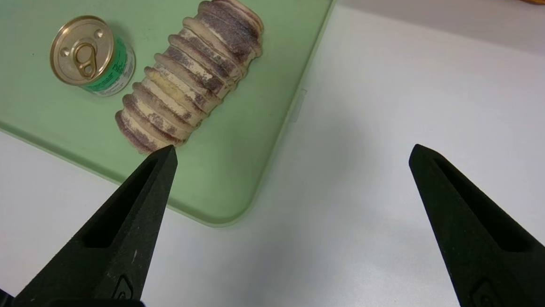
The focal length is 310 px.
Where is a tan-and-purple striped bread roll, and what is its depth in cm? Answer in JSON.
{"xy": [197, 70], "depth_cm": 24.6}
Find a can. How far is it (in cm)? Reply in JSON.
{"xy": [92, 58], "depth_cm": 27.1}
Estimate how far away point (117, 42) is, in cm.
27.5
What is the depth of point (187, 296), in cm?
26.4
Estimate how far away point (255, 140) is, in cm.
27.1
